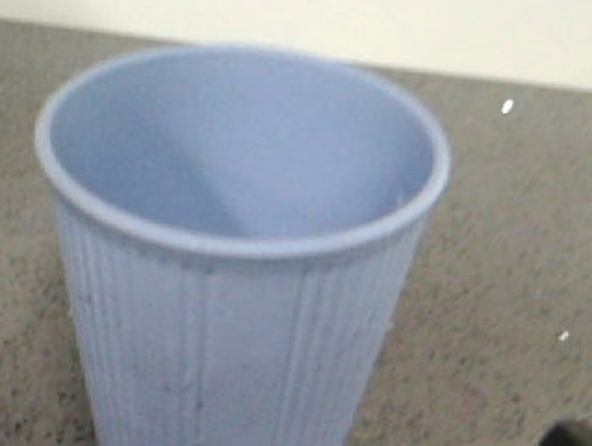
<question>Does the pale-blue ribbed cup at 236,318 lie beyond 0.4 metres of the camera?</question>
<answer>nope</answer>
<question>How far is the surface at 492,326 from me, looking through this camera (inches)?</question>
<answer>about 12.5 inches</answer>
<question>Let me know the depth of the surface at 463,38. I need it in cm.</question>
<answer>about 47.0 centimetres</answer>
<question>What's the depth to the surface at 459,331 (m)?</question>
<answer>about 0.313 metres</answer>
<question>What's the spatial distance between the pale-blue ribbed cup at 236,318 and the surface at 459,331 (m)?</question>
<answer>about 0.170 metres</answer>
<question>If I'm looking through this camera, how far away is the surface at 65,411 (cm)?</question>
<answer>about 25.9 centimetres</answer>
